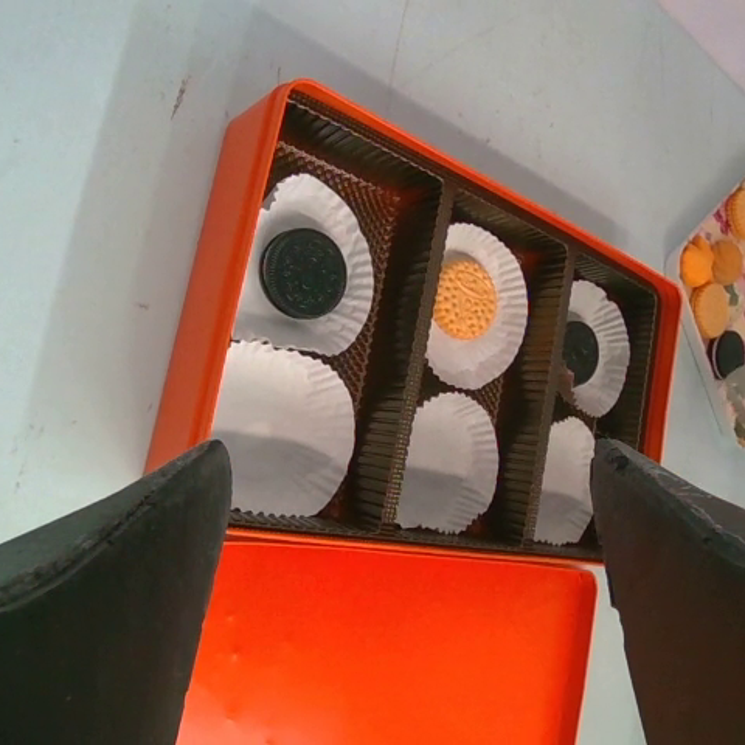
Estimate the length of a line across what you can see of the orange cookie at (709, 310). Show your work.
True span ≈ 4.7 cm
Edge pixels: (709, 284), (709, 339)
Apparent span = 339 − 284 = 55 px
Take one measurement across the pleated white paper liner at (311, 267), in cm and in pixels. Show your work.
True span ≈ 8.6 cm
Edge pixels: (296, 347), (328, 188)
Apparent span = √((328 − 296)² + (347 − 188)²) = 162 px
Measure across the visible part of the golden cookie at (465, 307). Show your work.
True span ≈ 4.8 cm
Edge pixels: (460, 339), (473, 261)
Apparent span = √((473 − 460)² + (339 − 261)²) = 79 px
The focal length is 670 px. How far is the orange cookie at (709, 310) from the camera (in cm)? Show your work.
Distance from the camera = focal length × true span ÷ apparent span = 670 × 4.7 ÷ 55 = 57.3 cm
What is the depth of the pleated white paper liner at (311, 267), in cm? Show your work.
Distance from the camera = focal length × true span ÷ apparent span = 670 × 8.6 ÷ 162 = 35.6 cm
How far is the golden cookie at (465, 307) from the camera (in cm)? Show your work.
Distance from the camera = focal length × true span ÷ apparent span = 670 × 4.8 ÷ 79 = 40.7 cm
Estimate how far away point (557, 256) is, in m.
0.42
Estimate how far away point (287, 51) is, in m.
0.34
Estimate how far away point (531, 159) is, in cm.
45.9
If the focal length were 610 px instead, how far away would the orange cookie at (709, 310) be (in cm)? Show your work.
Distance from the camera = focal length × true span ÷ apparent span = 610 × 4.7 ÷ 55 = 52.1 cm
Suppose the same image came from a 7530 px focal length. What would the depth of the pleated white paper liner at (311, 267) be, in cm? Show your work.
Distance from the camera = focal length × true span ÷ apparent span = 7530 × 8.6 ÷ 162 = 399.7 cm
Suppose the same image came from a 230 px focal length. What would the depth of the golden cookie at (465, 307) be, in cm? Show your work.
Distance from the camera = focal length × true span ÷ apparent span = 230 × 4.8 ÷ 79 = 14.0 cm
